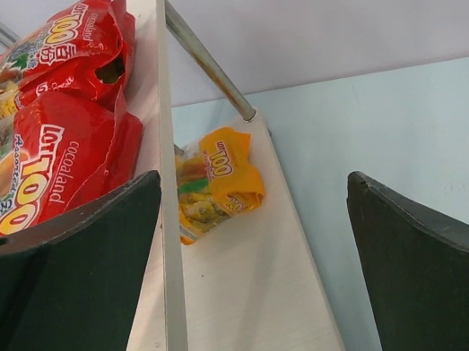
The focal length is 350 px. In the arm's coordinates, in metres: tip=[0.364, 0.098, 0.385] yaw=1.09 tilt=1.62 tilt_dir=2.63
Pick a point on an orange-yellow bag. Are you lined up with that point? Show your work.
Orange-yellow bag: at (220, 185)
Where the gripper would land, going straight down: (413, 346)
Gap right in the image ≈ -0.180 m
Gap up in the image ≈ 0.194 m
Image right, in the arm's axes = (cos(yaw), sin(yaw)) = (cos(1.09), sin(1.09)) = (0.462, 0.887)
Image up, in the arm's axes = (-sin(yaw), cos(yaw)) = (-0.887, 0.462)
Move = gap right × image right + gap up × image up = -0.180 × (0.462, 0.887) + 0.194 × (-0.887, 0.462) = (-0.255, -0.070) m
Goal = tip + move = (0.364, 0.098) + (-0.255, -0.070) = (0.109, 0.028) m
Distance to move = √((-0.255)² + (-0.070)²) = 0.264 m
Lined up (within 0.02 m)? 0.264 ≥ 0.02, so no
